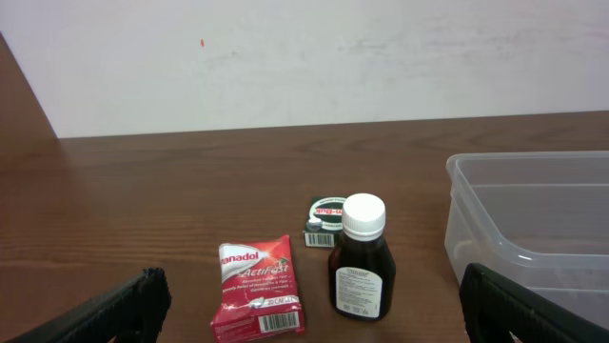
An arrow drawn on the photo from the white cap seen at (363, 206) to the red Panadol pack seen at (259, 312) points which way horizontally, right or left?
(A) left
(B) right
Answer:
A
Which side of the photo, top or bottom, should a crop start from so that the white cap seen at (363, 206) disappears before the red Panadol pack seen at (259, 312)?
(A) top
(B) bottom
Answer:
A
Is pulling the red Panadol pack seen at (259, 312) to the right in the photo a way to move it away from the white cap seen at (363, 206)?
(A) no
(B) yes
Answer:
A
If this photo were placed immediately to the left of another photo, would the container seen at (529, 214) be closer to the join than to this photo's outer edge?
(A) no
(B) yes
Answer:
B
